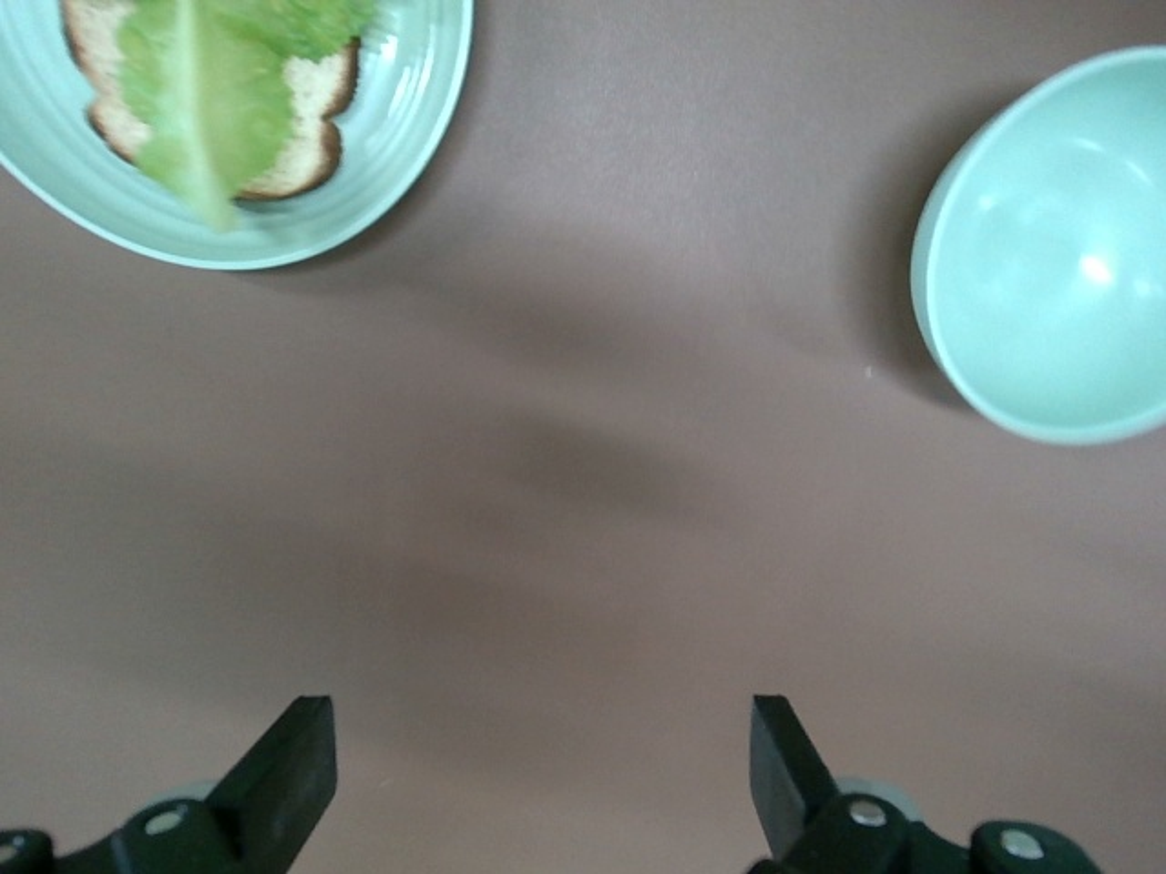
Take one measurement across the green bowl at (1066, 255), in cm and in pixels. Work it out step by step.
Real size ≈ 12.6 cm
Opposite edges: (1038, 86), (1038, 439)
Size in pixels = 439 - 86 = 353 px
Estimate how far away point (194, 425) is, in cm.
32.3
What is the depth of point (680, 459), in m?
0.330
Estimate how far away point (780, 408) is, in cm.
32.3
